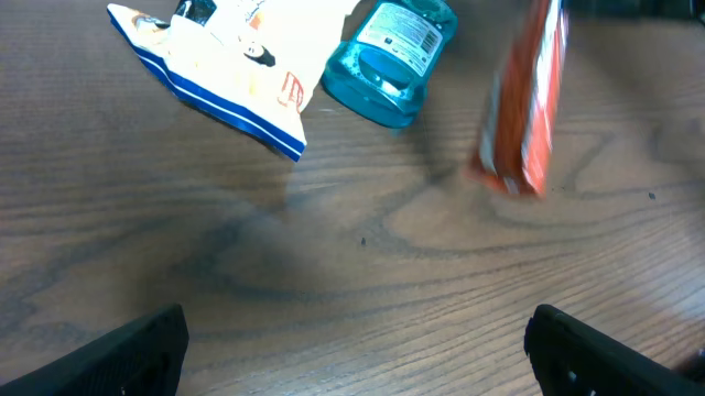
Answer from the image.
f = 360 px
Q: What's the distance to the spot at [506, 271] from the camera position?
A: Looks like 26.3 centimeters.
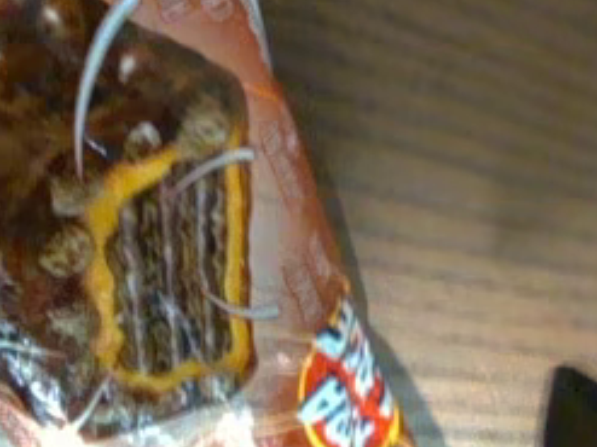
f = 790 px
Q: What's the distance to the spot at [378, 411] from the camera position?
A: Looks like 9.5 centimeters.
